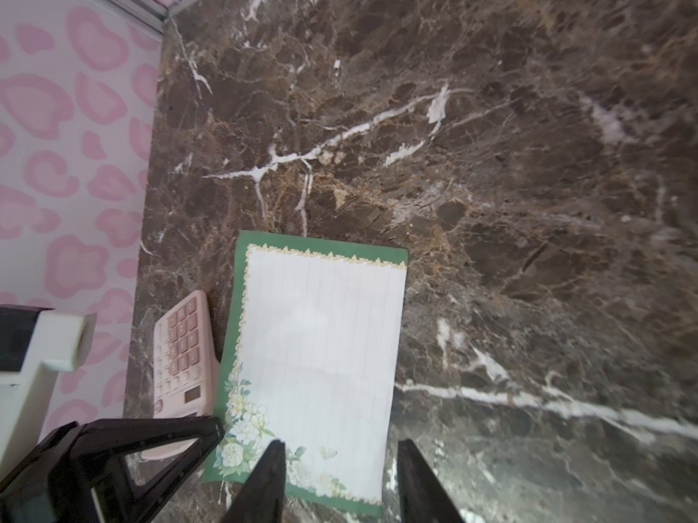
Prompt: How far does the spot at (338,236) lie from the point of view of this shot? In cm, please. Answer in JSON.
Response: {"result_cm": 22.5}

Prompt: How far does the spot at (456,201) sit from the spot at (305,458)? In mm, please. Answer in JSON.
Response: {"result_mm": 199}

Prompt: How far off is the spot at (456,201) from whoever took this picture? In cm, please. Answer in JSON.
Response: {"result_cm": 17.8}

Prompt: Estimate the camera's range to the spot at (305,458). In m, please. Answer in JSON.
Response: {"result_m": 0.215}

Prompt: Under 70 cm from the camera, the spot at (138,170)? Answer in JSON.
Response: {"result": true}

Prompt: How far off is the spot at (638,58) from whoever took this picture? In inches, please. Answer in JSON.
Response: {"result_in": 5.4}

